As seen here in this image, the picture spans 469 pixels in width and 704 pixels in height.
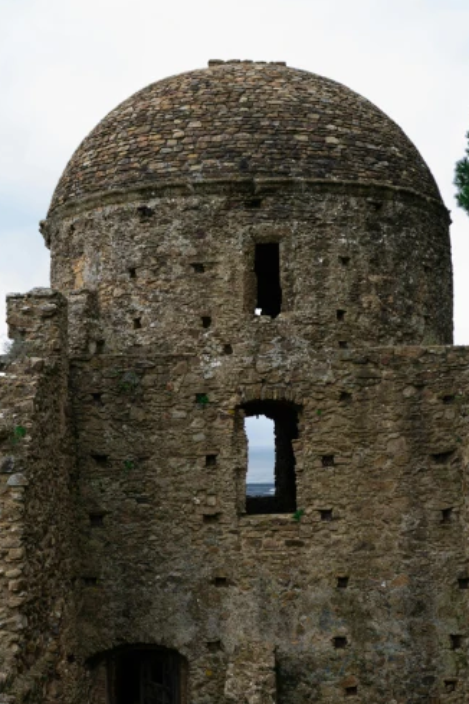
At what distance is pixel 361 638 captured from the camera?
1024cm

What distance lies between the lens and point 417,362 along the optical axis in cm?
1051

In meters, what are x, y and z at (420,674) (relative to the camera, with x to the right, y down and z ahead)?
(2.31, 3.99, 10.20)

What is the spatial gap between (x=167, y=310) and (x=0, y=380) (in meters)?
2.48

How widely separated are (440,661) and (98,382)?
553 centimetres

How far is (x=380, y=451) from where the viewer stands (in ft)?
34.4

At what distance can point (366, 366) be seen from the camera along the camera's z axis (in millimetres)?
10562

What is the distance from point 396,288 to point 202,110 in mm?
3636

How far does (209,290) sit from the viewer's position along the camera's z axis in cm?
1103

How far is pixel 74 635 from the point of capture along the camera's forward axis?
10.2 meters

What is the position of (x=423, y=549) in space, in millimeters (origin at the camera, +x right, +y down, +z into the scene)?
(2364, 2462, 10351)

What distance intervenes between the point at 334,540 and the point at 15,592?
12.9 ft

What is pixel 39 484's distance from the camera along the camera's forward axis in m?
9.32

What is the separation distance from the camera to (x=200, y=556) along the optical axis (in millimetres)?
10423

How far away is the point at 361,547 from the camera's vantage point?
10.4 metres

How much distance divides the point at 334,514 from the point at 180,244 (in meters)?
4.03

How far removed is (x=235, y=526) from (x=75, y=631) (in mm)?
2348

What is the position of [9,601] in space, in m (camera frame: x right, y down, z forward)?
(-2.26, 2.50, 8.44)

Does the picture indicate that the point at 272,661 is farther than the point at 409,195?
No
